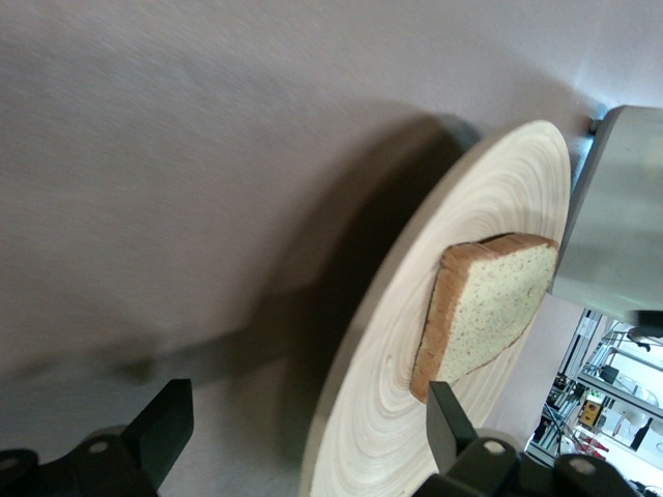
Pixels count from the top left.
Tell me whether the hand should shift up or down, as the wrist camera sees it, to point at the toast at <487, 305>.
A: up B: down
A
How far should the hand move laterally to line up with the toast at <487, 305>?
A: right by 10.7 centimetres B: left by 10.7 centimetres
A
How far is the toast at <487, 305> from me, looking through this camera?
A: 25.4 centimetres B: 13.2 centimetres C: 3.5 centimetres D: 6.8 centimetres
A
